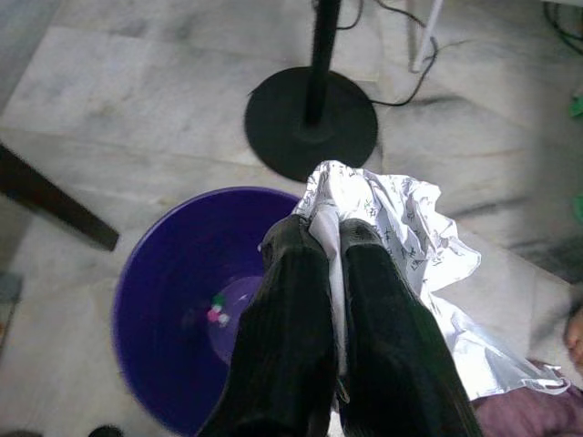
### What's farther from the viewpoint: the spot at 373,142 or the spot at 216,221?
Farther: the spot at 373,142

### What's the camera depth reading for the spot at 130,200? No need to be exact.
75 cm or so.

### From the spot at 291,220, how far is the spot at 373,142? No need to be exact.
Looks like 73 cm.

